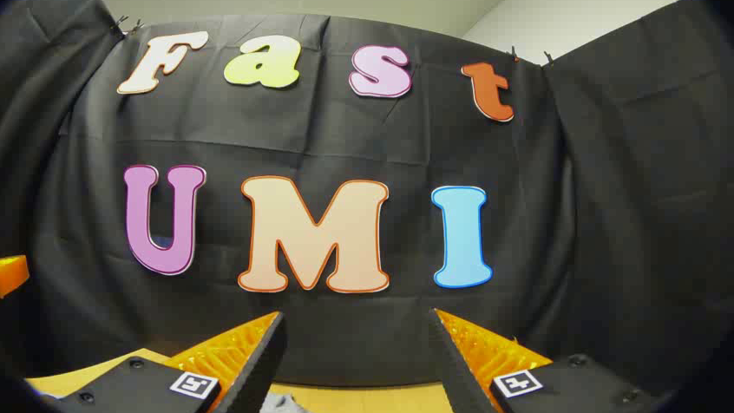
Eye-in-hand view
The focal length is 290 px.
[request] What's the range from the camera to the spot at (x=370, y=406)?
A: 536 mm
B: 2292 mm
C: 259 mm
D: 1109 mm
[reply] A
[request] The spot at (x=501, y=14) — depth?
A: 1987 mm
B: 658 mm
C: 1143 mm
[reply] A
[request] The spot at (x=341, y=363) vs the spot at (x=543, y=127), which is nearer the lens?
A: the spot at (x=543, y=127)
B: the spot at (x=341, y=363)
[reply] B
[request] camera to the spot at (x=328, y=70) distance pls
A: 1286 mm
B: 836 mm
[reply] B
[request] What's the length of the vector from the spot at (x=501, y=14) to the spot at (x=341, y=363)?
A: 6985 mm
B: 3393 mm
[reply] B
